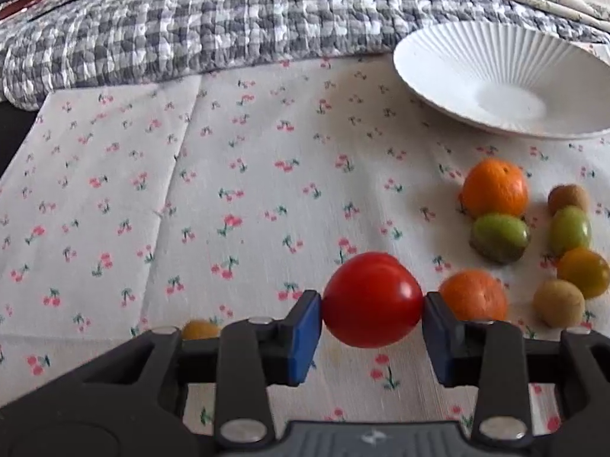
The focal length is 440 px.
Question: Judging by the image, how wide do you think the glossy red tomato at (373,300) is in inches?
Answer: 1.4 inches

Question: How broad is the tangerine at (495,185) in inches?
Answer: 1.7 inches

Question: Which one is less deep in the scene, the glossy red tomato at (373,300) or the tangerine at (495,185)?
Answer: the glossy red tomato

